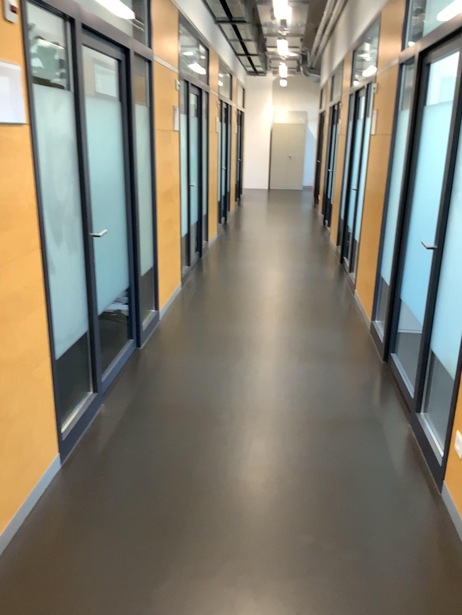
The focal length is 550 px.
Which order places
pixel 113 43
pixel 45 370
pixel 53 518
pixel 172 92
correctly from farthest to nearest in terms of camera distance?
1. pixel 172 92
2. pixel 113 43
3. pixel 45 370
4. pixel 53 518

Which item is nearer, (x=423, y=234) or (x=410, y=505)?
(x=410, y=505)

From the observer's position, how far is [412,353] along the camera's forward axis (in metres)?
3.73

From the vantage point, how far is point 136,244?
396cm

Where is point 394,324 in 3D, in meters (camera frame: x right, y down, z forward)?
(1.13, 0.12, 3.79)

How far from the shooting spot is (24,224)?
2156mm

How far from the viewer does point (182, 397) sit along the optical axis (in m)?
3.37

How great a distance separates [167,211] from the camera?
498 centimetres

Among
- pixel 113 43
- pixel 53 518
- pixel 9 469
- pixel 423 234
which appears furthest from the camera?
pixel 113 43

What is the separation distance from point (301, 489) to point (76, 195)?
1.81m

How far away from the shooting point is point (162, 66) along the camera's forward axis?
4.58 m

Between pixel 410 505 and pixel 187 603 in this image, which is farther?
pixel 410 505

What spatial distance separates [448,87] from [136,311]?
2.52 meters

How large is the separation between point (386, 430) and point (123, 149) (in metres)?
2.45

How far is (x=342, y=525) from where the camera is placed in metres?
2.29

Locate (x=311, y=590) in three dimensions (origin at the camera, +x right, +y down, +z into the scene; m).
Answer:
(0.29, 1.01, 1.96)

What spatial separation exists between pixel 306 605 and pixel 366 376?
79.3 inches

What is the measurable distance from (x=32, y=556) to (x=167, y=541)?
19.9 inches

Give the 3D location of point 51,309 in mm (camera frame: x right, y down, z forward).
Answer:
(-820, 8, 2506)

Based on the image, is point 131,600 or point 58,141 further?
point 58,141

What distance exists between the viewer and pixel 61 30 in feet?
8.25

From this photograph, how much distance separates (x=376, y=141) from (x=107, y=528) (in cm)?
349

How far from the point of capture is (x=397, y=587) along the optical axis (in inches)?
78.0
